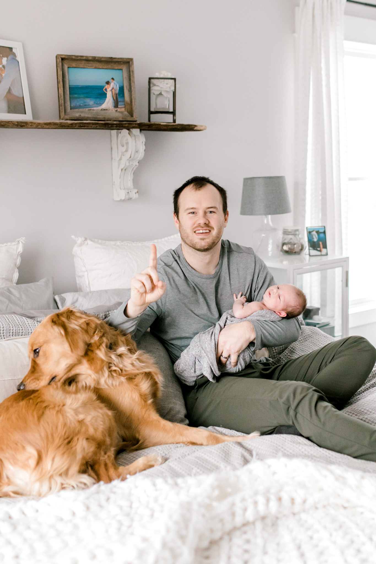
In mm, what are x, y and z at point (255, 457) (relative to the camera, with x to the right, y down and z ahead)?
(167, 434, 1128)

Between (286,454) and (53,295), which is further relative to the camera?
(53,295)

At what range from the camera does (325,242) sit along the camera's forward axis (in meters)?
3.22

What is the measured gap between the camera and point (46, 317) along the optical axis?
1.35 m

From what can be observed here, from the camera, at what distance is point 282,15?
319 cm

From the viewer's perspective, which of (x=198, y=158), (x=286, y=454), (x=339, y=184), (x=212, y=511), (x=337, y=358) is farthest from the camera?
(x=339, y=184)

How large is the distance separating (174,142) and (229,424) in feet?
6.22

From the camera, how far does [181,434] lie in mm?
1276

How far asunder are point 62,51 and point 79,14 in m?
0.22

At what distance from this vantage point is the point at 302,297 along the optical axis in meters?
1.70

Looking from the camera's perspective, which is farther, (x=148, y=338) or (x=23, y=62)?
(x=23, y=62)

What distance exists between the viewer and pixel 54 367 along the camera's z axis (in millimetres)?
1209

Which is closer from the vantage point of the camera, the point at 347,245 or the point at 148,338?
the point at 148,338

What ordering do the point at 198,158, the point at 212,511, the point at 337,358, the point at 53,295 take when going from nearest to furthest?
the point at 212,511 < the point at 337,358 < the point at 53,295 < the point at 198,158

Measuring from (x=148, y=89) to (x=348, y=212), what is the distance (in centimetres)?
223

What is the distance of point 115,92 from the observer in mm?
2338

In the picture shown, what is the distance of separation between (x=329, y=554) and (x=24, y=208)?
2.06 meters

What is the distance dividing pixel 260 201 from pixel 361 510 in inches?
84.3

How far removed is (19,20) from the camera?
7.20 ft

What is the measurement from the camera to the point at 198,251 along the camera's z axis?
1.69 metres

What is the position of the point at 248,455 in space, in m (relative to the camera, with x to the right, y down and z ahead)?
(0.15, 0.43, 1.14)

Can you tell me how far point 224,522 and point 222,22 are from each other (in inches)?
116

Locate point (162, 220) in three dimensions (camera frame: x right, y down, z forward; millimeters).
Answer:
(-158, -378, 2791)
